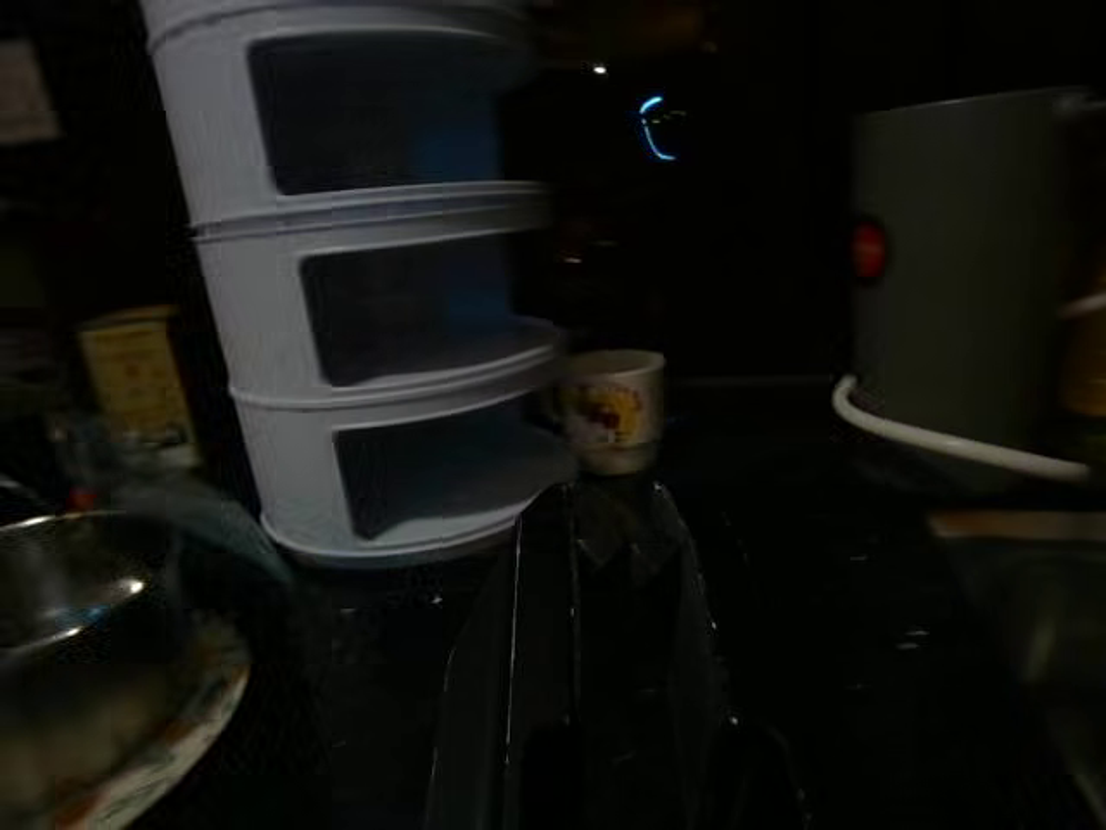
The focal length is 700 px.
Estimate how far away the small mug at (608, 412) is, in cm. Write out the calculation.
True size ≈ 7.8 cm
Edges: (560, 412), (662, 412)
Size in pixels = 662 − 560 = 102 px
Depth = focal length × true size ÷ size in pixels = 700 × 7.8 ÷ 102 = 53.5 cm
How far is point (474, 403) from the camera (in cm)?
42.2
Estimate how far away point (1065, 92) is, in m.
0.377
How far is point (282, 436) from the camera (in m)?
0.425
